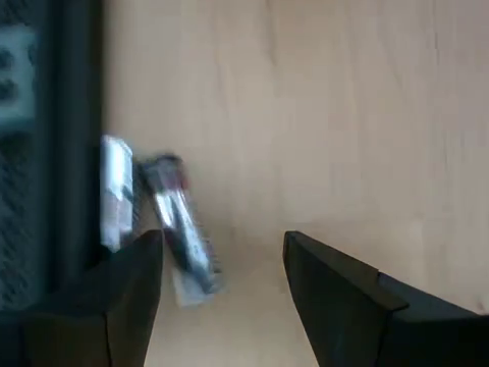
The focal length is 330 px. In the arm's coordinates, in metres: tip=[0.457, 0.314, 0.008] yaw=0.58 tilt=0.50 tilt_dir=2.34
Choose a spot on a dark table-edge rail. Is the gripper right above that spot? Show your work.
Dark table-edge rail: at (76, 144)
Where the gripper would land: (231, 244)
Offset right in the picture ≈ -0.048 m
Offset up in the picture ≈ 0.031 m
Picture right, in the arm's axes = (cos(yaw), sin(yaw)) = (cos(0.58), sin(0.58)) = (0.836, 0.548)
Picture up, in the arm's axes = (-sin(yaw), cos(yaw)) = (-0.548, 0.836)
Move = offset right × picture right + offset up × picture up = -0.048 × (0.836, 0.548) + 0.031 × (-0.548, 0.836) = (-0.057, 0.000) m
Target = tip + move = (0.457, 0.314) + (-0.057, 0.000) = (0.400, 0.314) m
Distance to move = √((-0.057)² + 0.000²) = 0.057 m
Lined up (within 0.02 m)? 0.057 ≥ 0.02, so no
